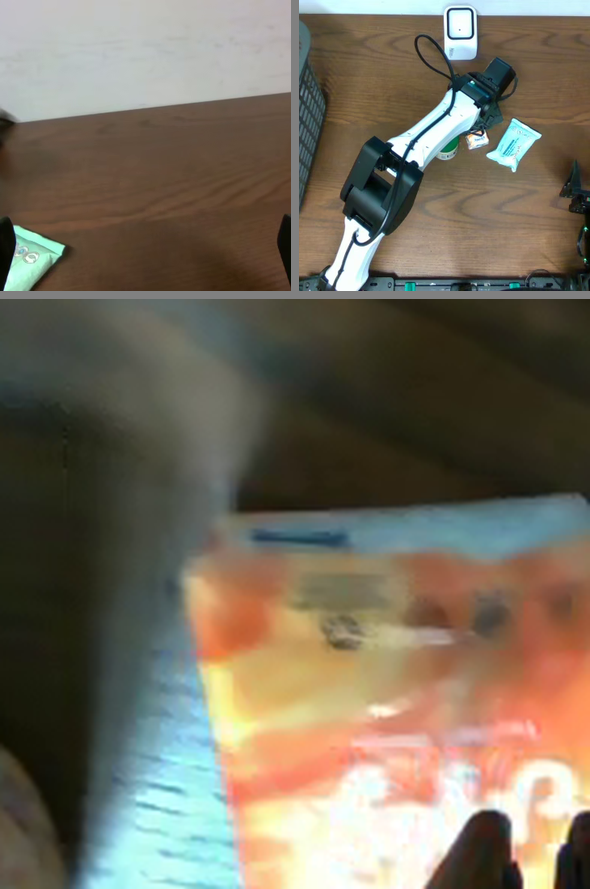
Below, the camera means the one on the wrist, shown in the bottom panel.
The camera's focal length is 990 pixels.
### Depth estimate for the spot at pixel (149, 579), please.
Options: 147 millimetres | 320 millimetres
147 millimetres

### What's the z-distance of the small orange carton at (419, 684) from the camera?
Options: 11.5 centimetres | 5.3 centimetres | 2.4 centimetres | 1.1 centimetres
11.5 centimetres

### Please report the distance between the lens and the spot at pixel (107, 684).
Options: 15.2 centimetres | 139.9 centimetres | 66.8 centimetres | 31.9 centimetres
15.2 centimetres

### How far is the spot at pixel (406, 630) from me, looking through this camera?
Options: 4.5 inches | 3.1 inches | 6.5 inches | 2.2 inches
4.5 inches

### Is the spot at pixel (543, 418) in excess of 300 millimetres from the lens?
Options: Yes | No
No

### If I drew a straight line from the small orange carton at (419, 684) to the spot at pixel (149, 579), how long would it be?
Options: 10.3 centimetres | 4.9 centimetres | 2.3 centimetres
4.9 centimetres

